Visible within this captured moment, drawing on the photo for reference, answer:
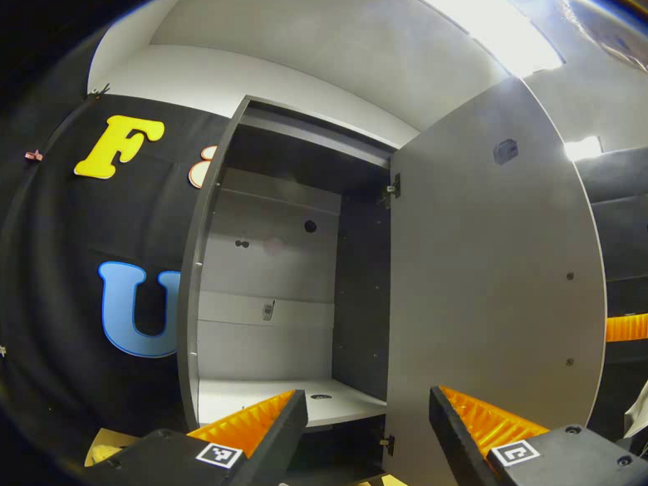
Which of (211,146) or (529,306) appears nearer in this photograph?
(529,306)

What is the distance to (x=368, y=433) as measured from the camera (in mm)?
434

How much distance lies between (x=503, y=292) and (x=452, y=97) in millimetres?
1866

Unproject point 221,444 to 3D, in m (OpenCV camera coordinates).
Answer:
(-0.048, 0.092, 0.074)

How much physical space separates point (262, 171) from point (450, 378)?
0.71 metres

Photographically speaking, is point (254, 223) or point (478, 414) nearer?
point (478, 414)

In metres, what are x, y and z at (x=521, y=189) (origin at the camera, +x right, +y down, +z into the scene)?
(0.249, -0.087, 0.268)

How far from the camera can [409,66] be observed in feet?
4.35

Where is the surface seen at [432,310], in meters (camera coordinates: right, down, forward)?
(0.166, 0.118, 0.373)

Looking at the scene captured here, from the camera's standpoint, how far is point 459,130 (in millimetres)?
387

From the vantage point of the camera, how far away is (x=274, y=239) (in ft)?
2.32

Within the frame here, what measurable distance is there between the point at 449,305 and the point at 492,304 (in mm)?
74

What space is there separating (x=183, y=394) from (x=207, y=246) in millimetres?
437

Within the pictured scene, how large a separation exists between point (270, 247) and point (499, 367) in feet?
1.97

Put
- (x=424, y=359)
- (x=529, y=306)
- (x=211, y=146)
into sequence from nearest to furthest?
(x=529, y=306), (x=424, y=359), (x=211, y=146)

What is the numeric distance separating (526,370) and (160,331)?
859 millimetres

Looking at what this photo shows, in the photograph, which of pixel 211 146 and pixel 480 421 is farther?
pixel 211 146

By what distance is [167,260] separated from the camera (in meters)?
0.73

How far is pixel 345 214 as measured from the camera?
0.77 meters

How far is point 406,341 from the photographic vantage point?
1.340 feet

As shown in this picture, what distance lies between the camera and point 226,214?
0.68 metres

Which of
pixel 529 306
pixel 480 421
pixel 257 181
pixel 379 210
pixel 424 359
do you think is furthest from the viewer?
pixel 257 181

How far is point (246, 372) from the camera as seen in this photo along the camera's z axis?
22.55 inches
